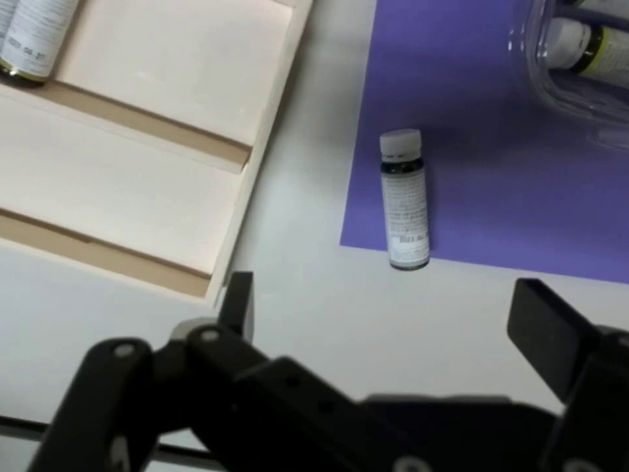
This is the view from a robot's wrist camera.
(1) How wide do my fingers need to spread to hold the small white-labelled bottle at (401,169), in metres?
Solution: Close to 0.023 metres.
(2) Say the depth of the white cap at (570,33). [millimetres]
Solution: About 232 millimetres.
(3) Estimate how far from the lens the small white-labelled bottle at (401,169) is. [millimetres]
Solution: It's roughly 260 millimetres from the lens.
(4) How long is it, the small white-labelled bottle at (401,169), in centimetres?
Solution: It's about 8.0 centimetres long.
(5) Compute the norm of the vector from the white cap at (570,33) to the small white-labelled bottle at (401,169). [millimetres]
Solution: Roughly 101 millimetres.
